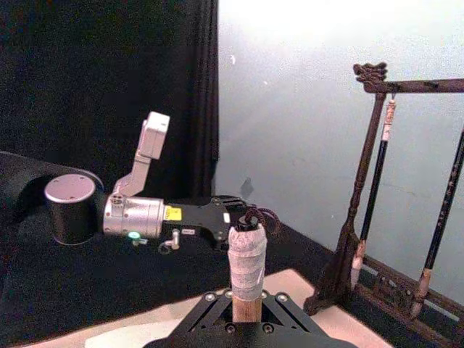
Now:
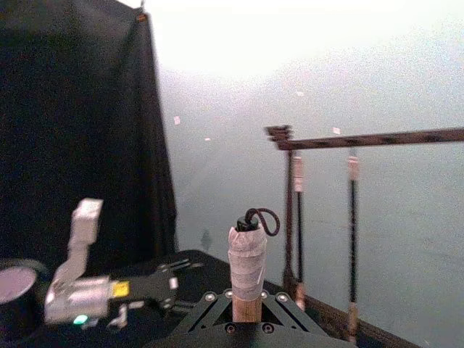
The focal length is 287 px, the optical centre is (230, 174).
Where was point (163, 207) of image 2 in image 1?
[206, 150]
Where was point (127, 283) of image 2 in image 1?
[180, 209]
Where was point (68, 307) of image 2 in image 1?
[124, 220]
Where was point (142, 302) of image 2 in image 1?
[193, 231]
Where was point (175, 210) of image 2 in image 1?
[218, 155]
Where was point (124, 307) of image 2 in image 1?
[176, 231]
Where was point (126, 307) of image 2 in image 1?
[178, 232]
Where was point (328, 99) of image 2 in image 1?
[430, 43]
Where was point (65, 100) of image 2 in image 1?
[123, 22]
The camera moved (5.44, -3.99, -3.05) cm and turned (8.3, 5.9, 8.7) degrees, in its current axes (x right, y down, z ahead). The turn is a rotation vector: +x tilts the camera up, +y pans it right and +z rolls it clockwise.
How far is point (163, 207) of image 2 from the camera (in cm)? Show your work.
In image 1: (206, 150)
Lens distortion: small
Corrected for the turn = (206, 150) rotated by (-8.3, -5.9, -8.7) degrees = (176, 198)
Disparity in x = 176 − 163 = 13 px
Pixels from centre = 176 − 230 = -54 px
Depth = (focal length × move right − pixels from centre × move ahead) ÷ disparity = (287 × 5.44 − (-54) × (-3.05)) ÷ 13 = (1561.28 − 164.7) ÷ 13 = 1396.58 ÷ 13 = 107.4 cm
